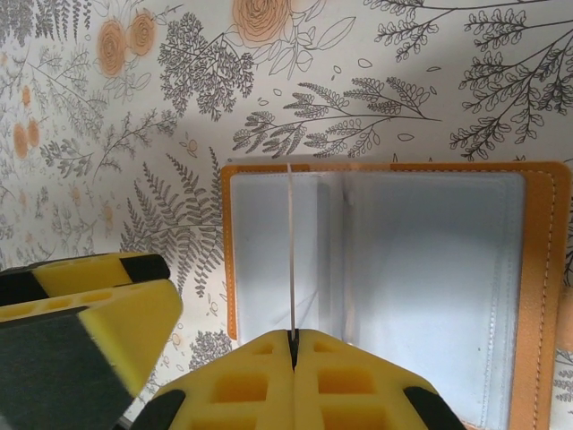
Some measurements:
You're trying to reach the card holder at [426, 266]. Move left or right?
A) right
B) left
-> A) right
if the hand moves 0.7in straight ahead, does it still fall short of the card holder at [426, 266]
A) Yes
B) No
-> A) Yes
